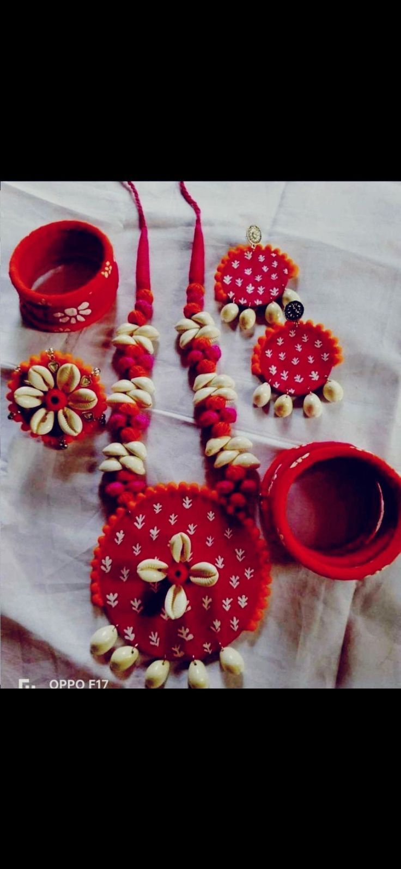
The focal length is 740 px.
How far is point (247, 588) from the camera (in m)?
0.382
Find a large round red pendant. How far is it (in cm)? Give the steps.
Location: (204, 601)
Opposite edges: (105, 533), (261, 614)
Apparent size = sqrt((261 - 105)^2 + (614 - 533)^2) = 176 px
Physical size: about 9.1 cm
Distance from the camera = focal length * physical size / apparent size = 740 * 9.1 / 176 = 38.3 cm
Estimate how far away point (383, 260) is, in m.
0.465
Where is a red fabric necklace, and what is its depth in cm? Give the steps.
Location: (175, 526)
Opposite edges: (129, 182), (192, 687)
Apparent size = sqrt((192 - 129)^2 + (687 - 182)^2) = 509 px
Physical size: about 26.5 cm
Distance from the camera = focal length * physical size / apparent size = 740 * 26.5 / 509 = 38.5 cm
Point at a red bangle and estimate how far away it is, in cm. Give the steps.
Location: (64, 276)
Opposite edges: (49, 331), (79, 221)
Apparent size = sqrt((79 - 49)^2 + (331 - 221)^2) = 114 px
Physical size: about 6.7 cm
Distance from the camera = focal length * physical size / apparent size = 740 * 6.7 / 114 = 43.5 cm
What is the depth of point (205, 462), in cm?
40.8
